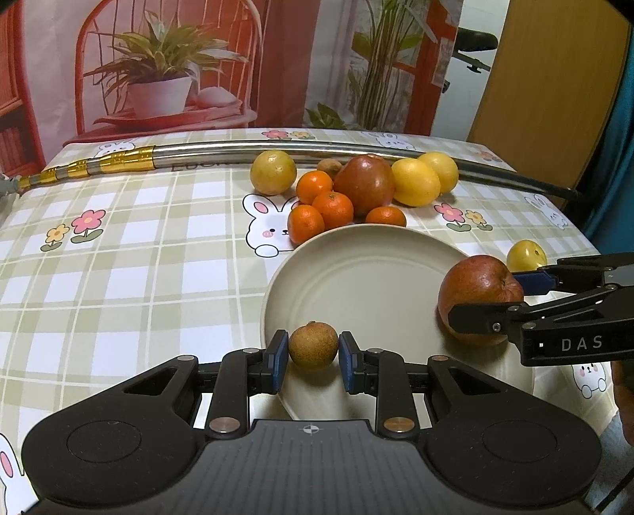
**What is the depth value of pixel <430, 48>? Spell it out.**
fifty-five centimetres

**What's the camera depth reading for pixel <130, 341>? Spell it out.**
seventeen centimetres

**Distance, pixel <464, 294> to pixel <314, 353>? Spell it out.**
ten centimetres

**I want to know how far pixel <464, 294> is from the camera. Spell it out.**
sixteen centimetres

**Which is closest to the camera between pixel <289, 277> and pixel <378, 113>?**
pixel <289, 277>

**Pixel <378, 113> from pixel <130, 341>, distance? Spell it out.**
seventy-three centimetres

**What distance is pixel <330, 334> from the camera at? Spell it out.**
fourteen centimetres

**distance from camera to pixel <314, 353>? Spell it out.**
fourteen centimetres

